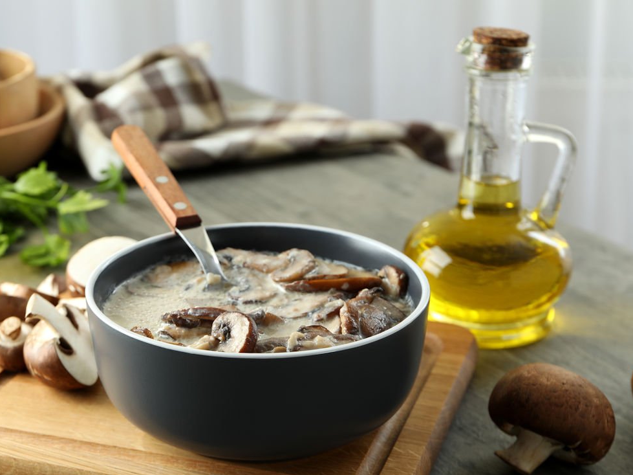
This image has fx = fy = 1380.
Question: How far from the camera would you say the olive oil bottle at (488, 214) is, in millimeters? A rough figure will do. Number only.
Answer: 735

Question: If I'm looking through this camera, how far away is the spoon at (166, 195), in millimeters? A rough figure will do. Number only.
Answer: 686

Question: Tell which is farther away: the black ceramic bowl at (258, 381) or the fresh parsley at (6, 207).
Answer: fresh parsley

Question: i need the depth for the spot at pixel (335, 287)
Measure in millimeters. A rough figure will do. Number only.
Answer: 660

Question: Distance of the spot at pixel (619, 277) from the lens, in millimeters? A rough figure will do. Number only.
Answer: 831

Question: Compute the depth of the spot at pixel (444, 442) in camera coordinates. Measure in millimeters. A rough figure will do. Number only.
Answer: 653

